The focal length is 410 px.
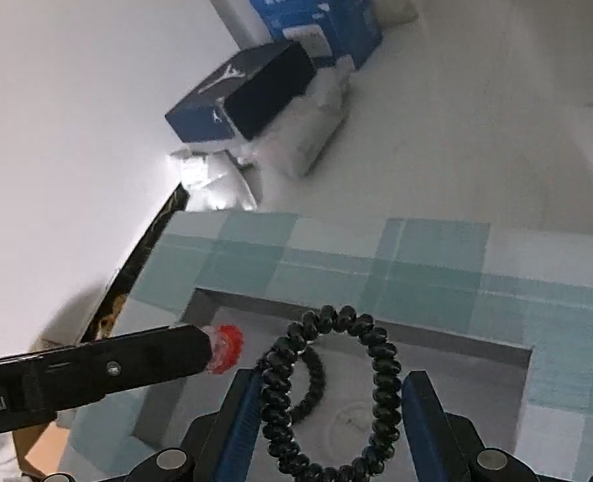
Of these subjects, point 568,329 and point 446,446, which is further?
point 568,329

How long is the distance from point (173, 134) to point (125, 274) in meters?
0.413

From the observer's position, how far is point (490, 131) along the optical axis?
0.865 meters

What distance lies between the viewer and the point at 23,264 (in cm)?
81.9

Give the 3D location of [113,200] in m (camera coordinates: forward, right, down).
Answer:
(0.995, -0.486, -0.114)

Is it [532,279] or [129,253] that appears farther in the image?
[129,253]

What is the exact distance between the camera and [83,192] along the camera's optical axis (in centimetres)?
92.6

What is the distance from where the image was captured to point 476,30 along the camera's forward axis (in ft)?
3.772

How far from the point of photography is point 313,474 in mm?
103

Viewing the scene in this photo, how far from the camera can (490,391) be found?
174mm

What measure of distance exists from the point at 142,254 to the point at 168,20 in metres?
0.672

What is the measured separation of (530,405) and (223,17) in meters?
1.329

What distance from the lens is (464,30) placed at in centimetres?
117.9

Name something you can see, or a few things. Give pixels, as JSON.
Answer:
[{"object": "black coil bracelet", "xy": [330, 405]}]

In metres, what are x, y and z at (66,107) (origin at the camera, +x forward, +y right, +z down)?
(0.842, -0.568, -0.334)

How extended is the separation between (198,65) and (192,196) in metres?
0.400

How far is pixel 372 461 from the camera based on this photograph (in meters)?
0.105

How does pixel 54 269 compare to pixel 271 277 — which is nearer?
pixel 271 277
